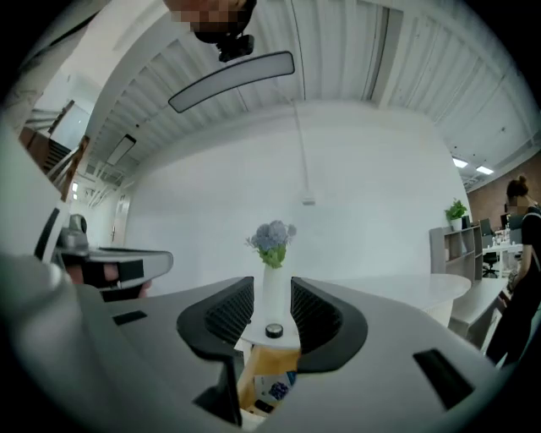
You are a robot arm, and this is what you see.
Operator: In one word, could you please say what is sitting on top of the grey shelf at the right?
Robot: Plant
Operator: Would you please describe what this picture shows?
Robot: A fisheye view past dark gripper fingers shows a bright white room with flowers in a white vase on a white table, a shelf with a potted plant, and a person in dark clothing at the right.
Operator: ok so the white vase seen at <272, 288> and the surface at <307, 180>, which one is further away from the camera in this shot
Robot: surface at <307, 180>
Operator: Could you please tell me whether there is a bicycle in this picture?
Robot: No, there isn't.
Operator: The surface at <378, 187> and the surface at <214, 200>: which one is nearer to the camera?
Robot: surface at <378, 187>
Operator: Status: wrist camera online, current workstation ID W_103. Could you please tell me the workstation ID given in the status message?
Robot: The workstation ID is W_103.
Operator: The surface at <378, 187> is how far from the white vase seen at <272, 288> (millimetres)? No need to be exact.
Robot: 1055
